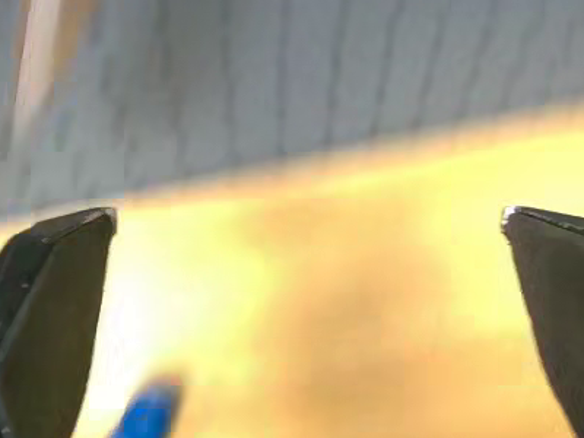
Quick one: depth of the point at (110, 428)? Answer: about 22.6 cm
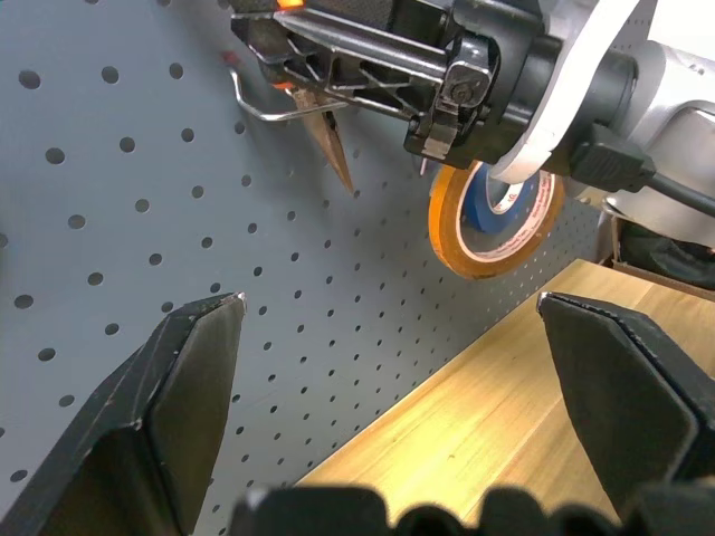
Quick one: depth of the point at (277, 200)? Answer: about 21.9 cm
